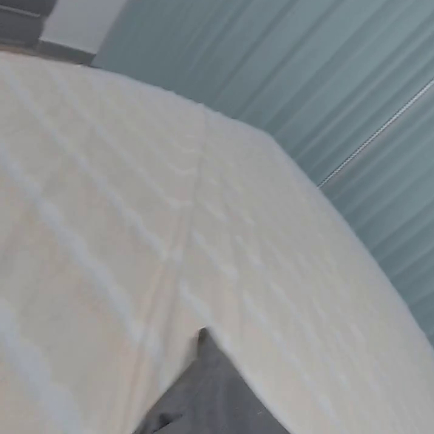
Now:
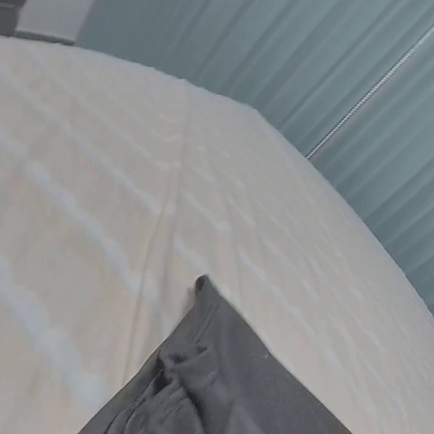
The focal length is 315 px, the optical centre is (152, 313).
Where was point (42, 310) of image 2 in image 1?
[46, 365]
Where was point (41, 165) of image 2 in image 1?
[53, 204]
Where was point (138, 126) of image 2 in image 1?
[153, 158]
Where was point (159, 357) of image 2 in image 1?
[159, 414]
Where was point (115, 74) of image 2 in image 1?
[133, 99]
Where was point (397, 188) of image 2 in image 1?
[406, 221]
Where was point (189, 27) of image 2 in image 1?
[211, 48]
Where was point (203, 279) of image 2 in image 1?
[205, 332]
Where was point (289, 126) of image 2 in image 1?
[303, 153]
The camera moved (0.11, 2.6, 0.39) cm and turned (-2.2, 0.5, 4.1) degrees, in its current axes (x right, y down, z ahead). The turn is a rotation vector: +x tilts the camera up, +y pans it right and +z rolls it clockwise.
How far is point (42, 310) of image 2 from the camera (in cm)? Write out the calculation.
Same point in image 1: (46, 365)
Lens distortion: small
With the camera's turn undone = (46, 365) rotated by (2.2, -0.5, -4.1) degrees = (47, 360)
Shift in y = 360 − 310 = 50 px
Pixels from centre = 360 − 313 = 47 px
Depth = (focal length × move down − pixels from centre × move ahead) / shift = (315 × 2.6 − 47 × 0.39) / 50 = (819 − 18.33) / 50 = 800.67 / 50 = 16.0 cm
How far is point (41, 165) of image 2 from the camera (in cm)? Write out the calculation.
Same point in image 1: (53, 204)
Lens distortion: too large to triangulate
Depth ≈ 21.4 cm
